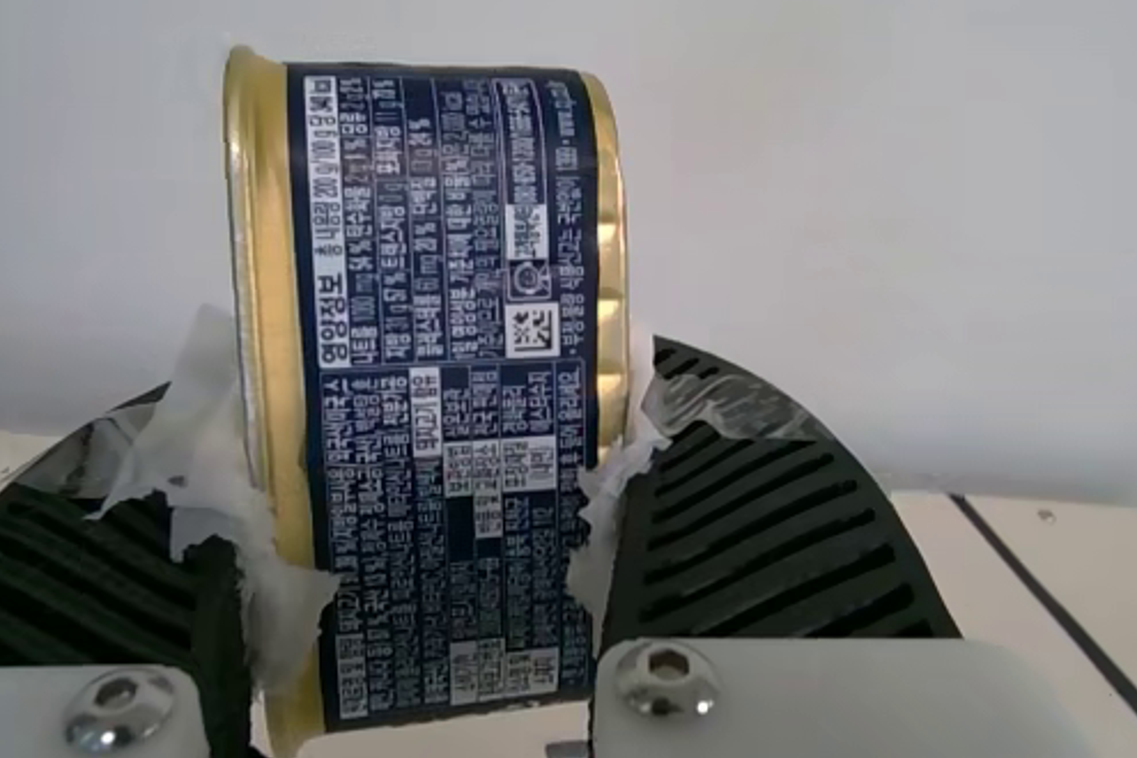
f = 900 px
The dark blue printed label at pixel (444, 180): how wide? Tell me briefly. The dark blue printed label at pixel (444, 180) measures 0.034 metres across.
